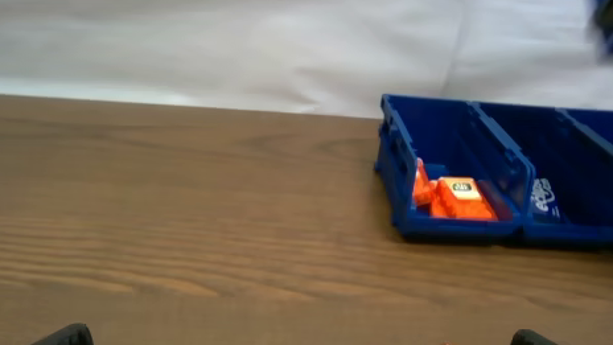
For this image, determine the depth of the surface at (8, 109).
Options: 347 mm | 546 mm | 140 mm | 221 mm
546 mm

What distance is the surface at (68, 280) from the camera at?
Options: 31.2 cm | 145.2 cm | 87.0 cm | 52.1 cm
31.2 cm

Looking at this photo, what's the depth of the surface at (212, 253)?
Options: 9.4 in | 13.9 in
13.9 in

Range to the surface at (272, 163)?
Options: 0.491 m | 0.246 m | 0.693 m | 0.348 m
0.491 m

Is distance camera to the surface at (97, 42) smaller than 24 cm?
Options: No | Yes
No

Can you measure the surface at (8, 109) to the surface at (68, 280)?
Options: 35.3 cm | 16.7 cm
35.3 cm

